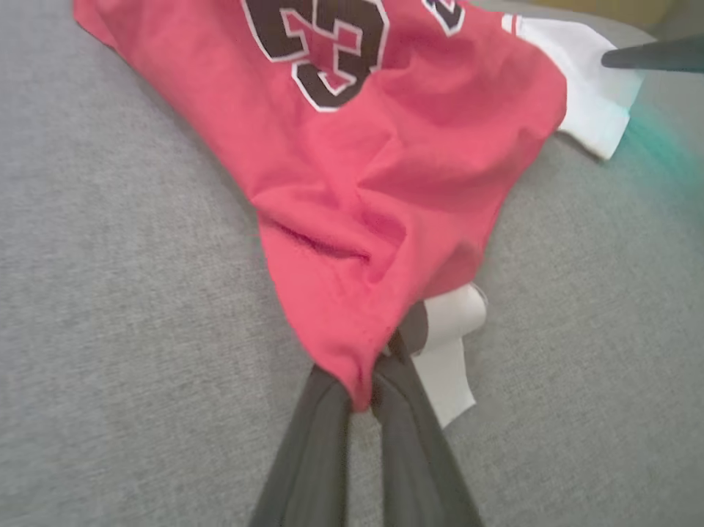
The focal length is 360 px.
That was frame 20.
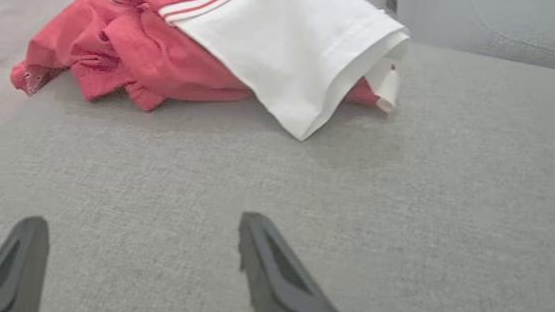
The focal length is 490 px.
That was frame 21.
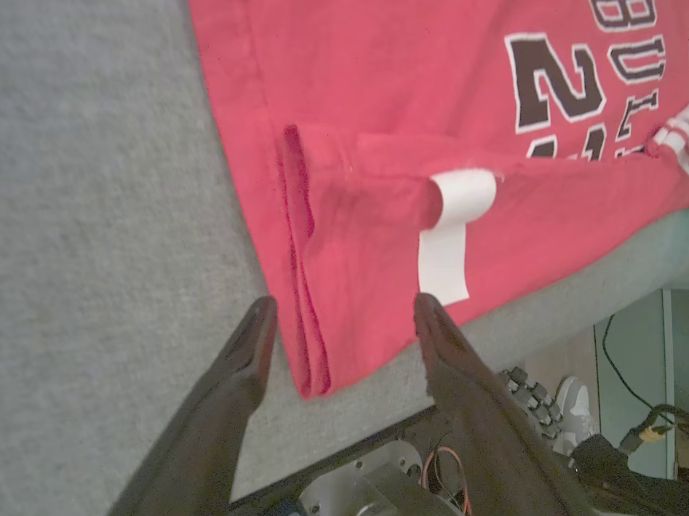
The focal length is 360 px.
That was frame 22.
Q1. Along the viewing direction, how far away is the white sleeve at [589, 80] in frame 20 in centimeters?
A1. Estimated at 26.6 cm.

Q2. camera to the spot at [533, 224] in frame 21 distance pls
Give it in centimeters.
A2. Depth: 30.1 cm.

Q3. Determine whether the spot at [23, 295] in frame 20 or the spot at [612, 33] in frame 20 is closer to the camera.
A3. The nearer one is the spot at [23, 295] in frame 20.

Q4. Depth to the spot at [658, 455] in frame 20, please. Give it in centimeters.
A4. Somewhere near 16.1 cm.

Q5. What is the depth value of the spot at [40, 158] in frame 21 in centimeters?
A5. Maybe 28.4 cm.

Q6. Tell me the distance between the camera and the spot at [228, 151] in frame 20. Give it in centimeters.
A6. The camera is 14.6 cm from the spot at [228, 151] in frame 20.

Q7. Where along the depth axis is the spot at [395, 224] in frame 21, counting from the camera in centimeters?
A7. I'd say 28.2 cm.

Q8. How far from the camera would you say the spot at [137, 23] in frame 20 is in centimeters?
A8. Roughly 15.6 cm from the viewpoint.

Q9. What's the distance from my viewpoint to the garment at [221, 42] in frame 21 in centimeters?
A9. Its depth is about 32.4 cm.

